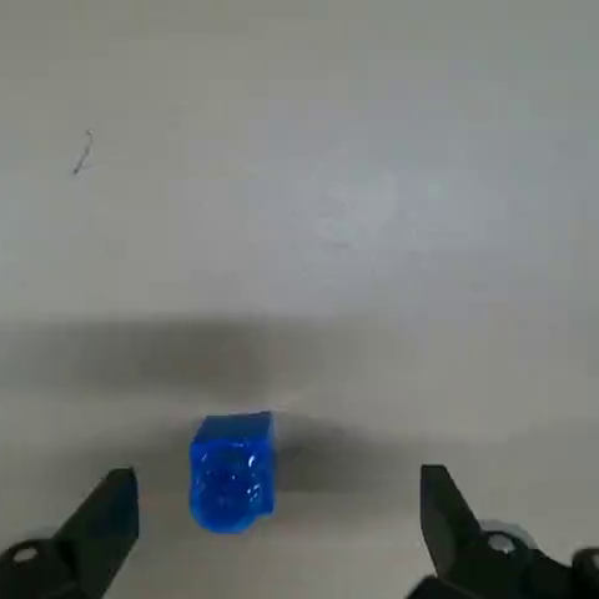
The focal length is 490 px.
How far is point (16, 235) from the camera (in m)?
0.21
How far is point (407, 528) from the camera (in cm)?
22.0
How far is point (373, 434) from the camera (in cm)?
21.7
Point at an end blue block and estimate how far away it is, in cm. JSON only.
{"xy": [231, 452], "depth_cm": 16.9}
